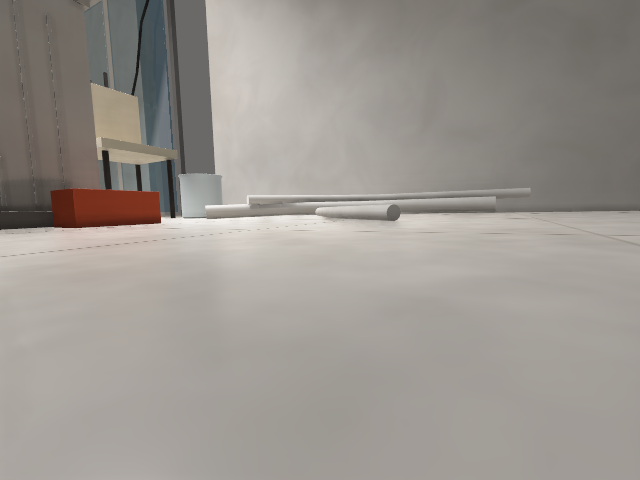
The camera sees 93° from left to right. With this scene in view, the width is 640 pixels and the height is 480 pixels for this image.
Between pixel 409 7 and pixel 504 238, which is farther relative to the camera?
pixel 409 7

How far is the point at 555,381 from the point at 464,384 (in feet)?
0.074

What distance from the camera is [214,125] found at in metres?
2.751

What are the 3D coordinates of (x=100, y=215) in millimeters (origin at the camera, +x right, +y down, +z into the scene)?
(-767, -86, 1059)

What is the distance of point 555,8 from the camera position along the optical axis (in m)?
1.548

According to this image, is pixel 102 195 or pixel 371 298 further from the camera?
pixel 102 195

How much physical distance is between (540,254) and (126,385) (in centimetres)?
30.5

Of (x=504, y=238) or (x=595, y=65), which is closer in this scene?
(x=504, y=238)

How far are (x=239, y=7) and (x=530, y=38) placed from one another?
7.070 ft

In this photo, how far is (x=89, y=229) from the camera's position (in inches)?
35.07

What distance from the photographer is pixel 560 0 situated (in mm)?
1536

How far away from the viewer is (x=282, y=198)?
1.666m

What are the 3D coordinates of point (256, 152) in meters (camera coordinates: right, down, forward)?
(-0.535, -0.737, 2.554)

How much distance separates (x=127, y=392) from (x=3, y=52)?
1588 millimetres

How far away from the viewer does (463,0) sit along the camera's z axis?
5.696ft

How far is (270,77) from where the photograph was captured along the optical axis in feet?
7.916

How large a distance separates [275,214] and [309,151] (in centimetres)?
85.6

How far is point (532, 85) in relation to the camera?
63.95 inches

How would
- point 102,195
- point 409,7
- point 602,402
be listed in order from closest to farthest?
point 602,402 < point 102,195 < point 409,7

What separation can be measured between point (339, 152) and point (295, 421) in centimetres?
224.0

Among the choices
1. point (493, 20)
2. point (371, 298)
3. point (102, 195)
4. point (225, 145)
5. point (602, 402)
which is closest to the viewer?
point (602, 402)

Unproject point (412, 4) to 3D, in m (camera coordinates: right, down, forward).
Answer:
(0.569, -1.450, 1.866)

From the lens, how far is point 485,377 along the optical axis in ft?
0.253
